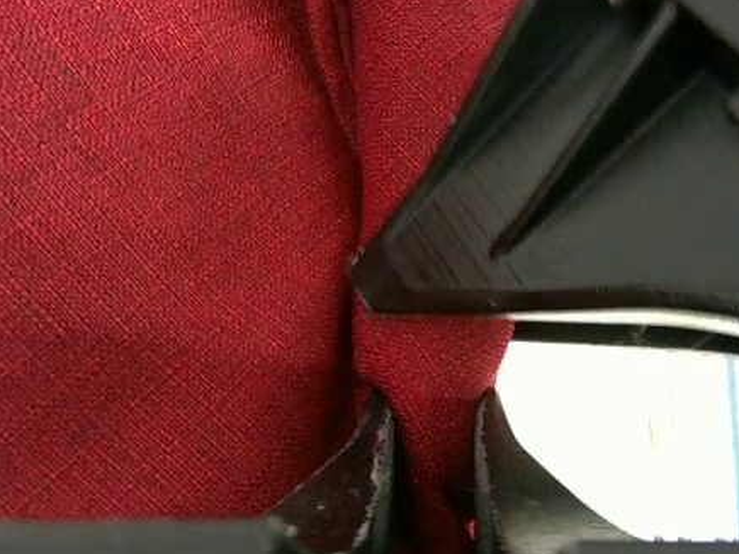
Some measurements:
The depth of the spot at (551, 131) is 11.2 cm.
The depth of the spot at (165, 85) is 13.3 cm.
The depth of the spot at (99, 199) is 12.2 cm.
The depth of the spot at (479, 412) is 13.2 cm.
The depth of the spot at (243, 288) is 13.4 cm.
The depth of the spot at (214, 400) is 12.7 cm.
